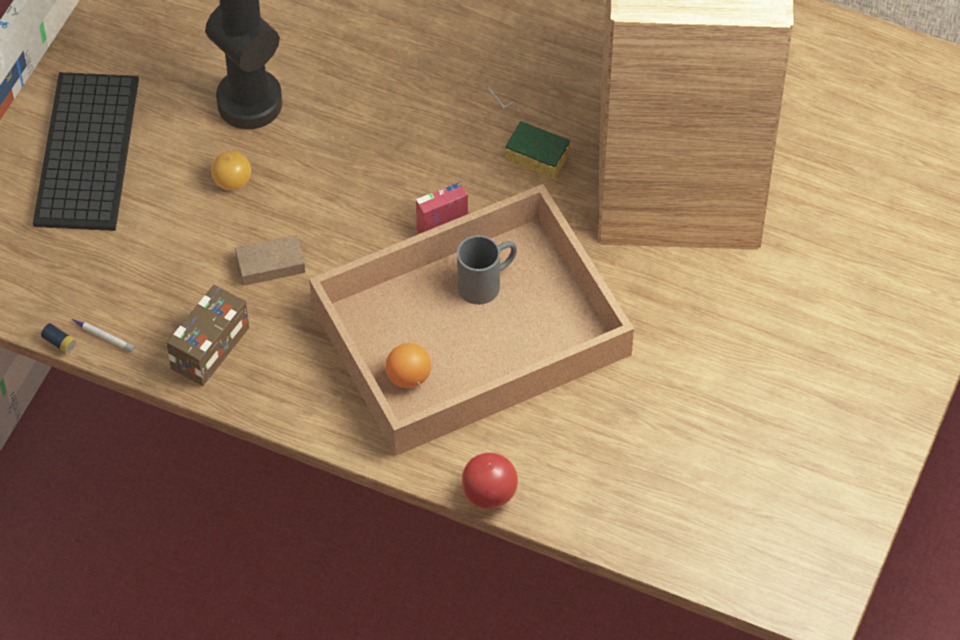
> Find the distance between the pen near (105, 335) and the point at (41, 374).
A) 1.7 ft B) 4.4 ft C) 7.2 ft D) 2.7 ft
D)
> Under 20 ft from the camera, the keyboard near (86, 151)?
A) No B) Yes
B)
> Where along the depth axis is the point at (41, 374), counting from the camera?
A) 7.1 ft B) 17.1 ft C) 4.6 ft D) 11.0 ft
B)
